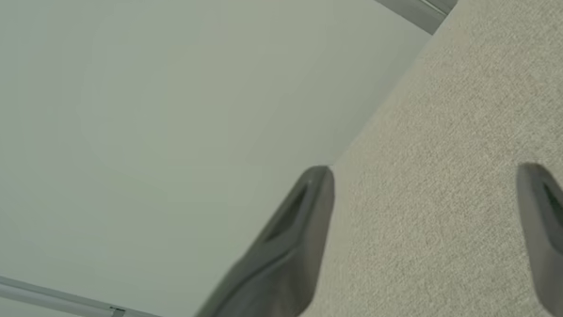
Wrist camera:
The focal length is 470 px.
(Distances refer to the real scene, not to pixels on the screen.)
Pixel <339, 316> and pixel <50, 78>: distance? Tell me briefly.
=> The distance is about 63.1 centimeters.
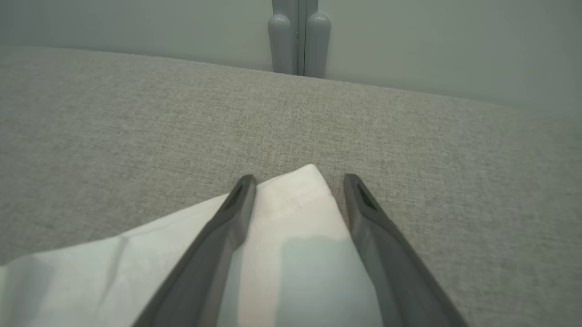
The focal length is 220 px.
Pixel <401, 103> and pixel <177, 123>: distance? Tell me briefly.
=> The distance is about 12.3 centimeters.
